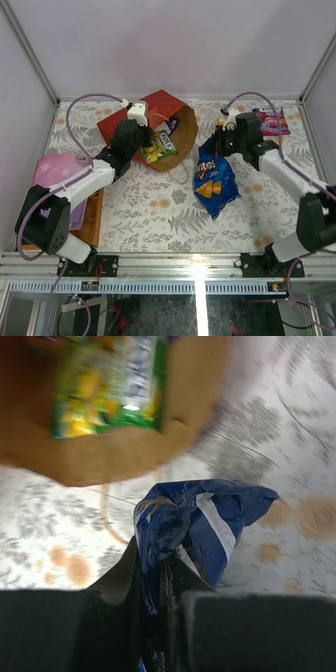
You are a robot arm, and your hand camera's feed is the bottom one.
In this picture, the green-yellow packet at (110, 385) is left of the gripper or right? Left, as far as I can tell.
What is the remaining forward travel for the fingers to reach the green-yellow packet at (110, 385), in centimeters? About 21.6 centimeters along the axis.
